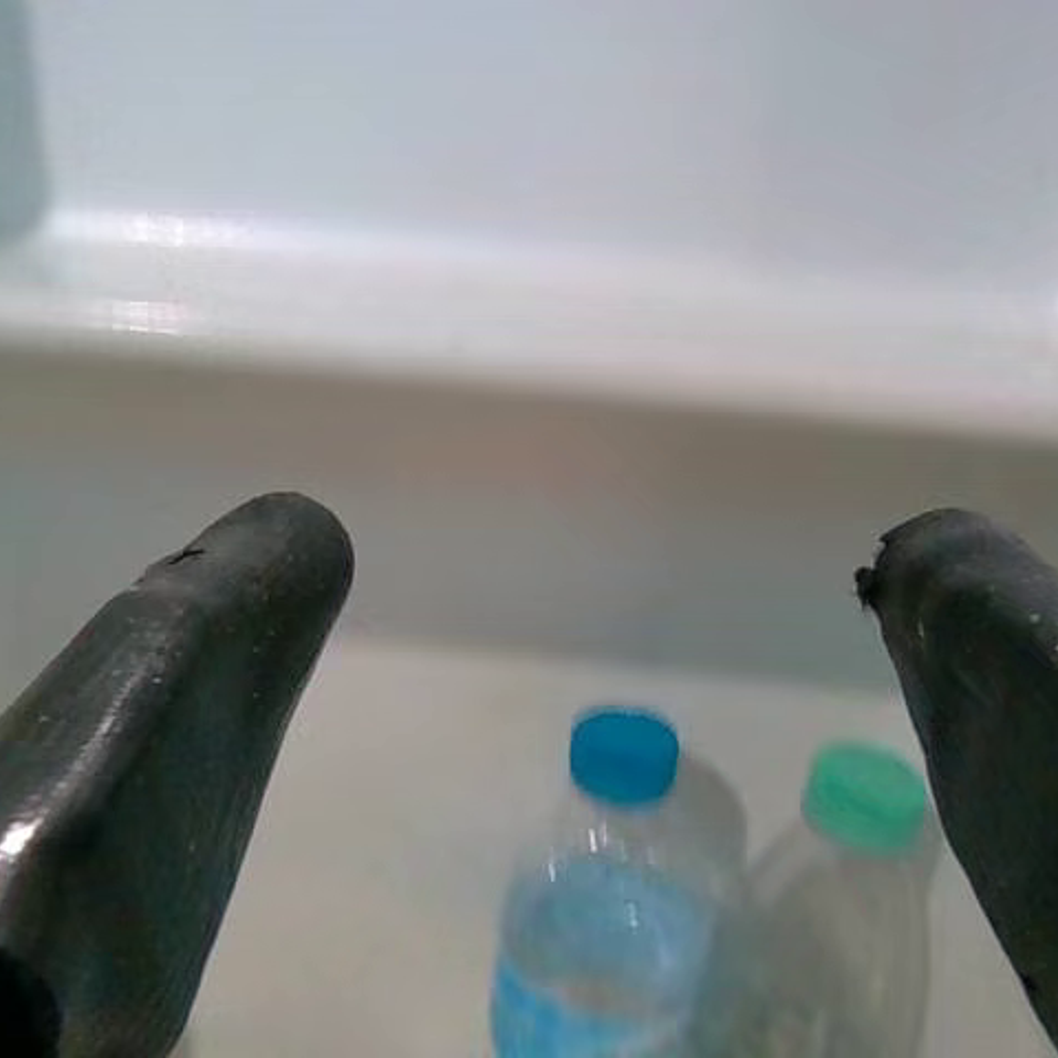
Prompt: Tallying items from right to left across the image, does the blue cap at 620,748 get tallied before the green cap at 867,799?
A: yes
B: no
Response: B

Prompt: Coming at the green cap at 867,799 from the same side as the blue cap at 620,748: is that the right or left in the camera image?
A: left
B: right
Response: A

